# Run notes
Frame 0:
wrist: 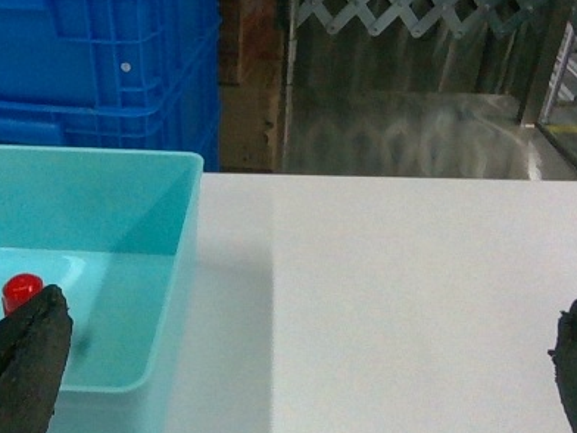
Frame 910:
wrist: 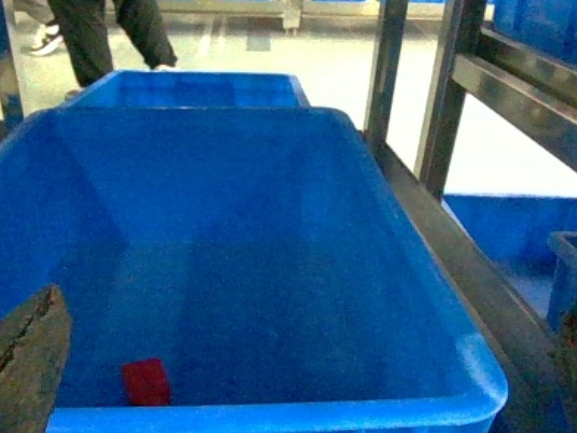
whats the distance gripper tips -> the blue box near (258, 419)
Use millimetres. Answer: about 154 millimetres
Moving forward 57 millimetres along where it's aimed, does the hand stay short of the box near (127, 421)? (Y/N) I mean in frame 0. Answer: Y
